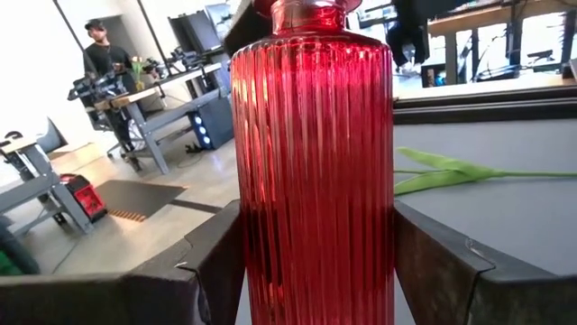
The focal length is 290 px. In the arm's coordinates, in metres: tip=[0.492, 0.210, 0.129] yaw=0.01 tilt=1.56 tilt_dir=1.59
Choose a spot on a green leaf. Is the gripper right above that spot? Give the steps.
Green leaf: pixel (480, 172)
Spot straight below the gripper: (318, 216)
Error right in the picture ≈ 0.159 m
Error up in the picture ≈ 0.175 m
Picture right, in the arm's axes = (cos(yaw), sin(yaw)) = (cos(0.01), sin(0.01)) = (1.000, 0.010)
Picture up, in the arm's axes = (-sin(yaw), cos(yaw)) = (-0.010, 1.000)
Move = error right × picture right + error up × picture up = 0.159 × (1.000, 0.010) + 0.175 × (-0.010, 1.000) = (0.157, 0.177) m
New position = tip + move = (0.492, 0.210) + (0.157, 0.177) = (0.649, 0.387) m
Length of the move = √(0.157² + 0.177²) = 0.237 m
Lined up (within 0.02 m)? 0.237 ≥ 0.02, so no
